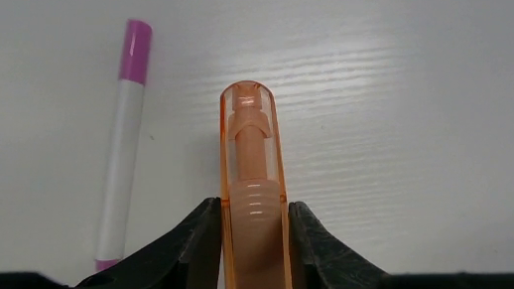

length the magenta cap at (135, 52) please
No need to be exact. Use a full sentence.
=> Judging from the image, the magenta cap at (135, 52) is about 30 mm long.
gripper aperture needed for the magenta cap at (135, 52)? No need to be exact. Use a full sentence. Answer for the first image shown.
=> From the image, the width of the magenta cap at (135, 52) is estimated at 11 mm.
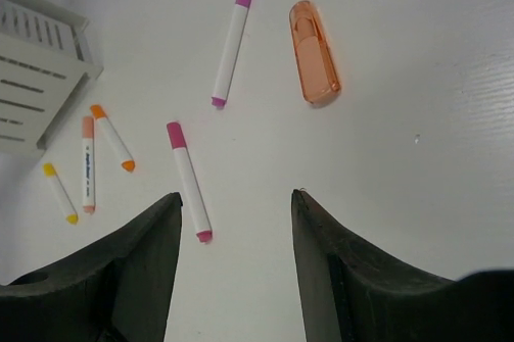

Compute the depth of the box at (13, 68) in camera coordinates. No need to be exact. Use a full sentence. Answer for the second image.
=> The scene depth at the box at (13, 68) is 464 mm.
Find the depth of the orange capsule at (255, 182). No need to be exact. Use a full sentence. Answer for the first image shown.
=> The orange capsule at (255, 182) lies at roughly 137 mm from the camera.
